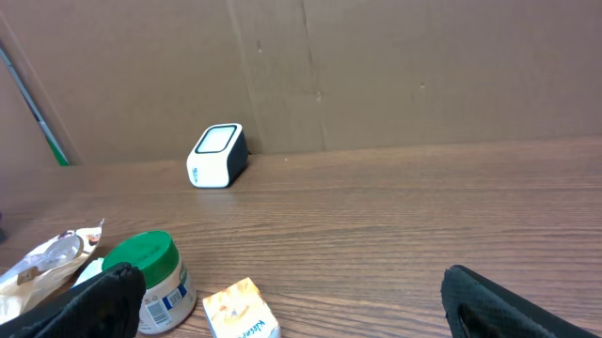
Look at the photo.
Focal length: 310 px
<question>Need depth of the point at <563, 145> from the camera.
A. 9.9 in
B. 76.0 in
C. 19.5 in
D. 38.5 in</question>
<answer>C</answer>
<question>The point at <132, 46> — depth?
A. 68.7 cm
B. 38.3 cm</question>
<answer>A</answer>
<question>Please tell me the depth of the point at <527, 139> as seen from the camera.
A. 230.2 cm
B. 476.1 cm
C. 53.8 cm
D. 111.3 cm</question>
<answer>C</answer>
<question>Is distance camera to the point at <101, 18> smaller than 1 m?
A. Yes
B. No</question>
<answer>A</answer>
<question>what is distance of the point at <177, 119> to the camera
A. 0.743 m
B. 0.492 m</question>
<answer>A</answer>
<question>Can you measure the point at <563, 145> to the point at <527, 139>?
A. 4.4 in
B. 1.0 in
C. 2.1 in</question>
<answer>C</answer>
